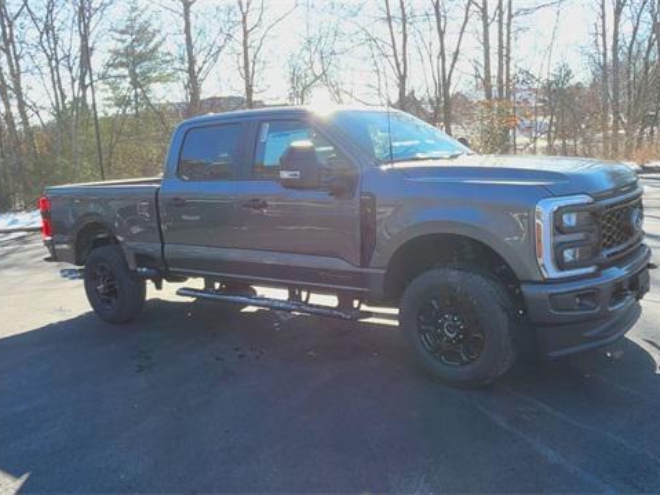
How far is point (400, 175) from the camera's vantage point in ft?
13.4

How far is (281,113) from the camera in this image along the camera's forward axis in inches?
190

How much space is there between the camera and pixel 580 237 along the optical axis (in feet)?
11.5

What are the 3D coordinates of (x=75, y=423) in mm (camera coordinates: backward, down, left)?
(-3838, 1130, 1632)

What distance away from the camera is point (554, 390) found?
151 inches

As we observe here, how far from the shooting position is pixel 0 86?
71.3 ft

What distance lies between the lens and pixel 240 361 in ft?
15.6

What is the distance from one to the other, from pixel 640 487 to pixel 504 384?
1.31 metres

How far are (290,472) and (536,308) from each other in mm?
1707

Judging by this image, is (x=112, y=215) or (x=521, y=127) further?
(x=521, y=127)

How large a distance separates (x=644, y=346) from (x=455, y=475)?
232 cm

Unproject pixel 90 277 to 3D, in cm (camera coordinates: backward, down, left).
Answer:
(-624, 32, 250)

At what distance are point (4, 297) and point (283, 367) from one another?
515cm

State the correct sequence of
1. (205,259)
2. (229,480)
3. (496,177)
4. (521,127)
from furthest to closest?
1. (521,127)
2. (205,259)
3. (496,177)
4. (229,480)

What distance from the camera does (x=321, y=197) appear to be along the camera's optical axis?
439cm

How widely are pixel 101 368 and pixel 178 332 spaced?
0.95 m

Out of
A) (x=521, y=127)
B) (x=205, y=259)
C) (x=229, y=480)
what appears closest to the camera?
(x=229, y=480)

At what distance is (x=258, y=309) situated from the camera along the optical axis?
6385mm

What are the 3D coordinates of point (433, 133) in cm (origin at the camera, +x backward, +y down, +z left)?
(-521, -100, -91)

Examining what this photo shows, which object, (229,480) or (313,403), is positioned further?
(313,403)

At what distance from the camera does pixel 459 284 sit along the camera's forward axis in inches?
150

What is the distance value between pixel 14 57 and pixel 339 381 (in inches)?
918

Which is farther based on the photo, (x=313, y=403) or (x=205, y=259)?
(x=205, y=259)
